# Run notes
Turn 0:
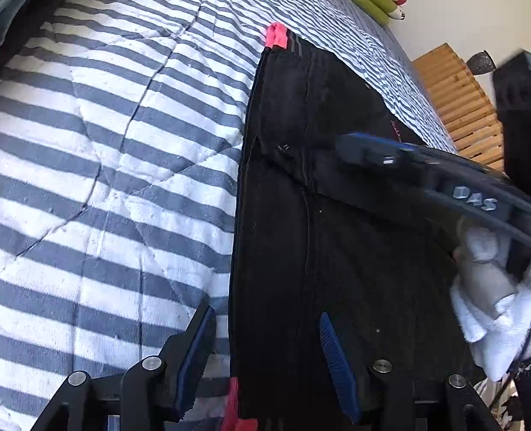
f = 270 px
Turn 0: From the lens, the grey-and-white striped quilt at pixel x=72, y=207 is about eight centimetres away.
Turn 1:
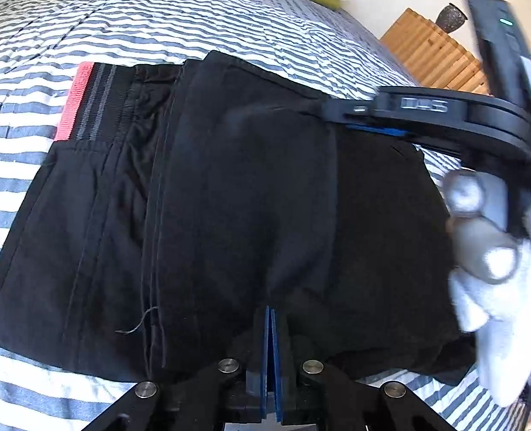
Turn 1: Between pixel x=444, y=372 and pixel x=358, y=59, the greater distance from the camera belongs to pixel x=358, y=59.
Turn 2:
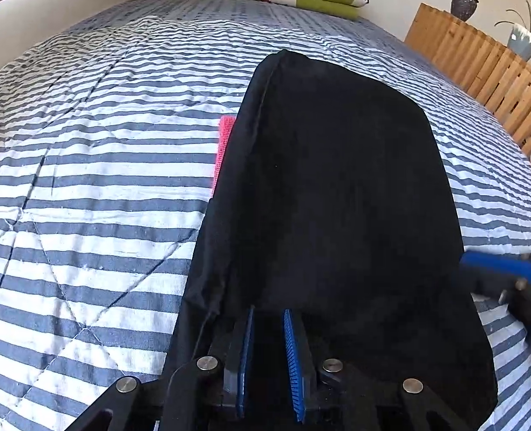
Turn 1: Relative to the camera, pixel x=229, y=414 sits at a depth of six centimetres.
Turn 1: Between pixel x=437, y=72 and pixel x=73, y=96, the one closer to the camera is pixel x=73, y=96.
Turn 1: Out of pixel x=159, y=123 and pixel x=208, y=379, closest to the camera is pixel x=208, y=379.
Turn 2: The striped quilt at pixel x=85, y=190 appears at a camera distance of fourteen centimetres.
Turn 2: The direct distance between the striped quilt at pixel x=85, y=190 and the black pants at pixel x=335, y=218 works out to sixteen centimetres.
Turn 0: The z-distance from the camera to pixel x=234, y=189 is thirteen centimetres.
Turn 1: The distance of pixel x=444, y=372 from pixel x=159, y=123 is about twenty-six centimetres.
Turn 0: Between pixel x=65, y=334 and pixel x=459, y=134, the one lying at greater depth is pixel x=459, y=134.
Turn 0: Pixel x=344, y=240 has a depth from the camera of sixteen centimetres.
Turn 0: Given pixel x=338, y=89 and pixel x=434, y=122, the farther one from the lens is pixel x=434, y=122.
